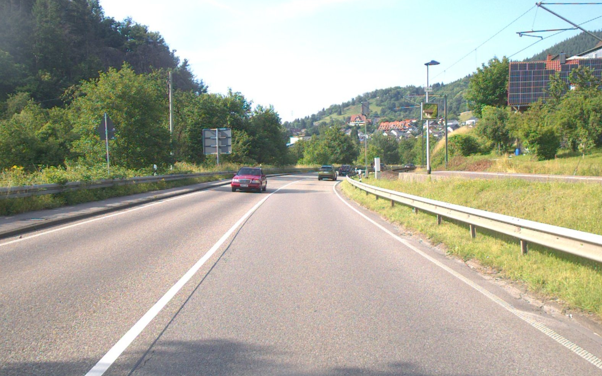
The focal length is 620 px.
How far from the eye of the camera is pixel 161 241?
12074 millimetres

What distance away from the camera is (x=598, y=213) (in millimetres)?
10227

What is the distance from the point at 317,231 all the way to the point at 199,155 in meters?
52.6

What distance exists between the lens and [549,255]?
352 inches

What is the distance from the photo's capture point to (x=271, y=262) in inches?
387

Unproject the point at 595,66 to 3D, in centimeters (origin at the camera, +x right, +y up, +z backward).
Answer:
(3076, 1205, -6392)

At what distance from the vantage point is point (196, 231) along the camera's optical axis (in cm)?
1387

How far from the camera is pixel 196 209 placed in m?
20.7

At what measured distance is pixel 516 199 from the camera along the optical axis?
14.1m

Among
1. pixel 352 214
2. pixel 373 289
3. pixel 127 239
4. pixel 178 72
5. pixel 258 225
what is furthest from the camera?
pixel 178 72

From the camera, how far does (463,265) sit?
9579 millimetres

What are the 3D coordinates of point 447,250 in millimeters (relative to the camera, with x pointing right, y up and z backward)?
(2676, -1094, -11244)

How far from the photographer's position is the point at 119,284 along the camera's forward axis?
7.90m

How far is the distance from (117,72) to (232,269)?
106ft

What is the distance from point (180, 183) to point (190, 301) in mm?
31163

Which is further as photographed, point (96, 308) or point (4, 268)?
point (4, 268)

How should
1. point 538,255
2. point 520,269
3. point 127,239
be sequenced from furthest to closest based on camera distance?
point 127,239, point 538,255, point 520,269

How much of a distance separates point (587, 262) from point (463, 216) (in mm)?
4329

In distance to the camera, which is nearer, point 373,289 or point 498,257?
point 373,289

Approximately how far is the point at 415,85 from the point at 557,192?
45.9ft

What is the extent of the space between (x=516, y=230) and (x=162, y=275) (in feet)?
17.5

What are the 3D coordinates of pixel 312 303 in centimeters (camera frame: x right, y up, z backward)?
(13, -123, -693)

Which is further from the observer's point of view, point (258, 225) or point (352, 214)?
point (352, 214)
